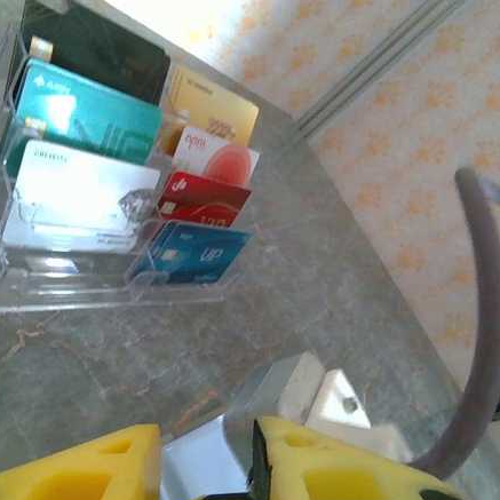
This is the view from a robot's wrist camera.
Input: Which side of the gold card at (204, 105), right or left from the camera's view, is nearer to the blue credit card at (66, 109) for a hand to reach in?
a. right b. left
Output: b
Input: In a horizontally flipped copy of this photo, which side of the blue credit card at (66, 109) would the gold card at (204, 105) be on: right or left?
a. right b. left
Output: b
